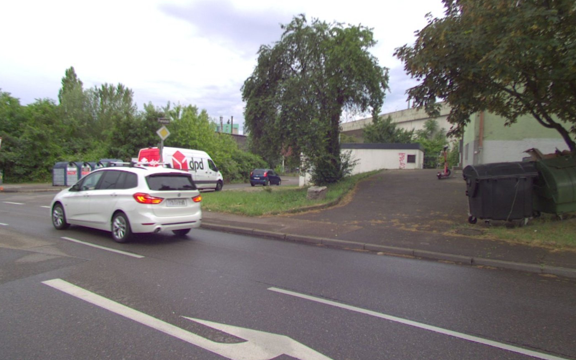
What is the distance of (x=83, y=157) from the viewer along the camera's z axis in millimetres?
36703

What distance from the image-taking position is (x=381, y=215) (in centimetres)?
1177

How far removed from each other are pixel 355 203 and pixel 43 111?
33.3m

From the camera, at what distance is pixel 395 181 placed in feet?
54.4

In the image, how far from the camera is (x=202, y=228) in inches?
324

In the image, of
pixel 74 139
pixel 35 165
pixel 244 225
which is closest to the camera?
pixel 244 225

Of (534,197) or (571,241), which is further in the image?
(534,197)

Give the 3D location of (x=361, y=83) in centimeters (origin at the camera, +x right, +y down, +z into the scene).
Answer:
(269, -348, 1539)

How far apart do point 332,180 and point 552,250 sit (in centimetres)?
1060

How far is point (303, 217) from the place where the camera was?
12.1 metres

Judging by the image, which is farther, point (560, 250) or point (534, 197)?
point (534, 197)

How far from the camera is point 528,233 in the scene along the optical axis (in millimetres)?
8934

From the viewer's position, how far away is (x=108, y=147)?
4023 centimetres

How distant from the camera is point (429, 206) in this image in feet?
40.9

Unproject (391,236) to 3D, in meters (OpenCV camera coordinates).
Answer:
(2.25, 1.19, 9.17)

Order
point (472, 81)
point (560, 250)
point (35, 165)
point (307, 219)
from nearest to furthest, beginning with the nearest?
point (560, 250) → point (472, 81) → point (307, 219) → point (35, 165)

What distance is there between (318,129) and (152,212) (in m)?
8.42

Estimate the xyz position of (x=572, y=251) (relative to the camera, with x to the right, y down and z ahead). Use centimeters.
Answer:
(500, 123, 760)

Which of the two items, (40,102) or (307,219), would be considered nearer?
(307,219)

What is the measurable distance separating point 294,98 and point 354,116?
6.49 metres

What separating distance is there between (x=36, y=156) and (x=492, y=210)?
34.8m

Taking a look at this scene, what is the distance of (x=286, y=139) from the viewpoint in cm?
1576

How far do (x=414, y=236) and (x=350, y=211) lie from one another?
145 inches
